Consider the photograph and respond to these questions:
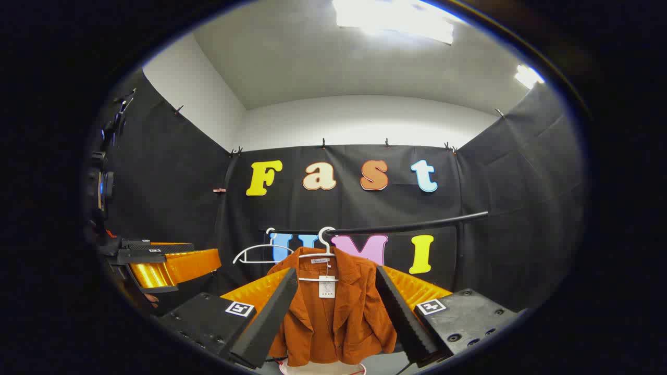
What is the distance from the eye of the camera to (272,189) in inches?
43.19

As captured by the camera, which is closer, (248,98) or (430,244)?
(430,244)

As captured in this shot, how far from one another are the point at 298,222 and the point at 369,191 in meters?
0.498

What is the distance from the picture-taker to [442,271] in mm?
764

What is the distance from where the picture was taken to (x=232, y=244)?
0.954 metres

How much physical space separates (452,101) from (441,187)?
6.828ft

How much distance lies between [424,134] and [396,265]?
158.1 centimetres

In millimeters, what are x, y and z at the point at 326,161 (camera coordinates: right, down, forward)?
(-58, -249, 1170)

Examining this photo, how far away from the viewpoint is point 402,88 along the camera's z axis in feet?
5.693

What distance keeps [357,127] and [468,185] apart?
1261 mm

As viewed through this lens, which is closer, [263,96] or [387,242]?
[387,242]

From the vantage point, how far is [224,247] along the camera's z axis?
941 mm

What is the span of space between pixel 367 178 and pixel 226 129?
185.5 centimetres

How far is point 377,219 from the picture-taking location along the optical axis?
0.968 meters

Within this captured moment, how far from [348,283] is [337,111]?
197.7cm

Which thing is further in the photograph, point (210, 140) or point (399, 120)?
point (399, 120)

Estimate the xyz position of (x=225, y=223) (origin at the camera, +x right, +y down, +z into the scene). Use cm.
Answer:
(-79.2, 26.3, 100.7)

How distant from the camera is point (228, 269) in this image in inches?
34.64

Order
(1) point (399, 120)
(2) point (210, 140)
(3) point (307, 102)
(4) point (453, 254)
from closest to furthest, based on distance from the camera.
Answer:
(4) point (453, 254)
(2) point (210, 140)
(1) point (399, 120)
(3) point (307, 102)

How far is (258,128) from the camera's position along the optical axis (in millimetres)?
1797

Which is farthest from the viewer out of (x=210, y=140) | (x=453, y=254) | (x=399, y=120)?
(x=399, y=120)

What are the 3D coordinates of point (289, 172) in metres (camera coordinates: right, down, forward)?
(-0.320, -0.155, 1.142)

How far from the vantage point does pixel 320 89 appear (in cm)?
183.9
